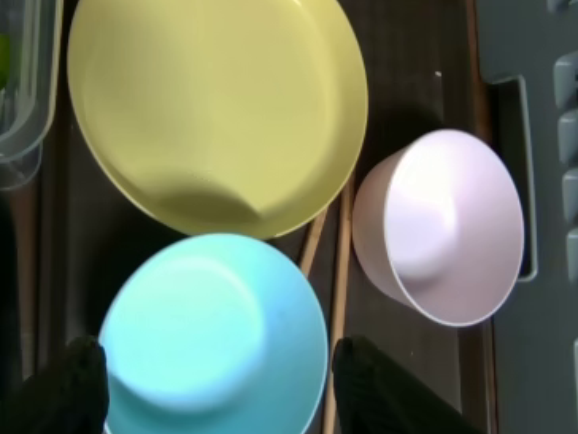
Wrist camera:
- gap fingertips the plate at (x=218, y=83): 23.1cm
